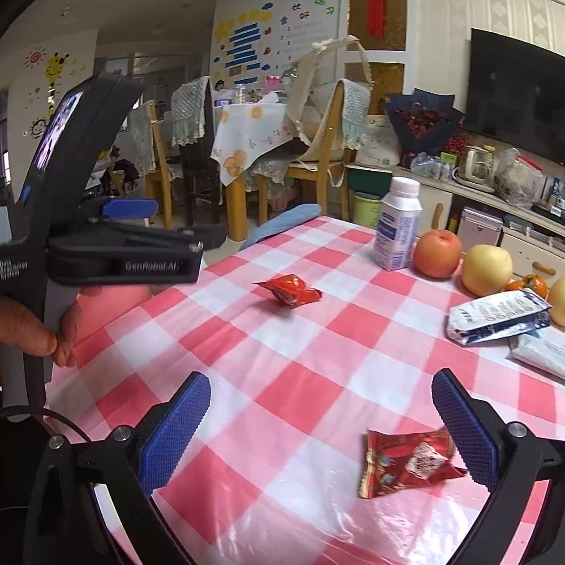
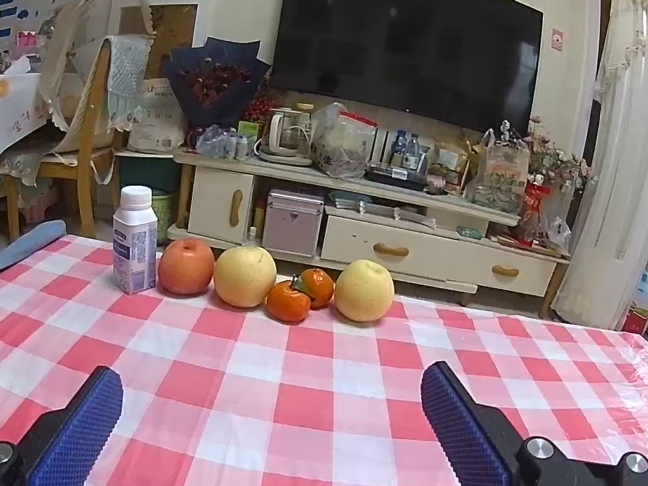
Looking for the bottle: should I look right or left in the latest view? Left
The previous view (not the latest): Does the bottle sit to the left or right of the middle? Right
